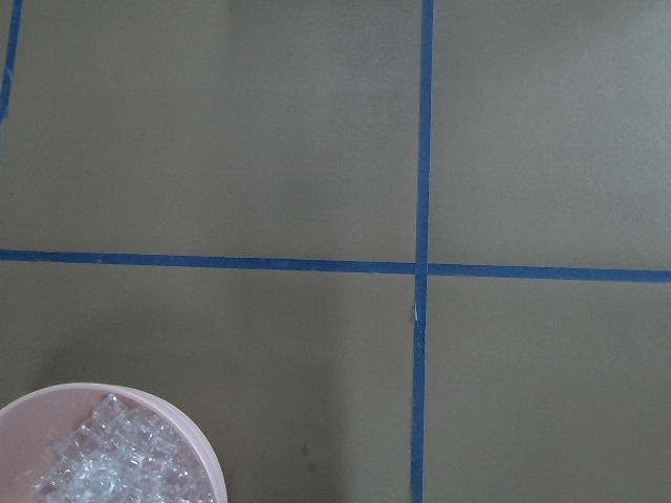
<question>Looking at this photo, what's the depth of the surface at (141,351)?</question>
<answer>about 42.9 centimetres</answer>
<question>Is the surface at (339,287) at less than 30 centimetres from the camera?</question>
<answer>no</answer>
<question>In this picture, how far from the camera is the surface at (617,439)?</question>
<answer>about 39.2 centimetres</answer>
